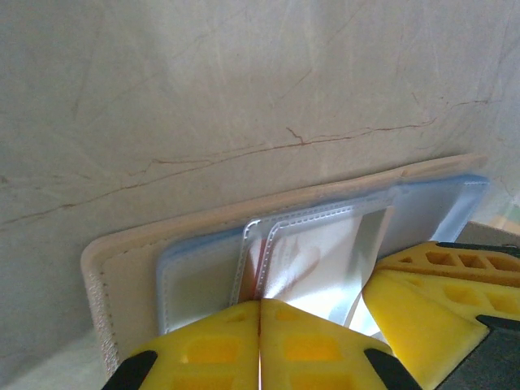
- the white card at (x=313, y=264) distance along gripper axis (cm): 1.7
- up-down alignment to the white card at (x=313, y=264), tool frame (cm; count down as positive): -0.5
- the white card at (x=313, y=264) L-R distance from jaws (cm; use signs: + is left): -1.8
